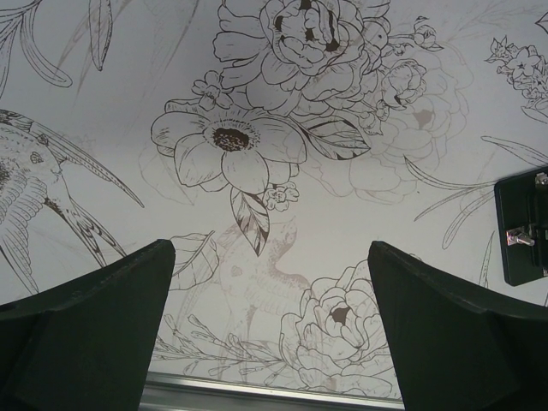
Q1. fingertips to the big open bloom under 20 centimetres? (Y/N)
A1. Y

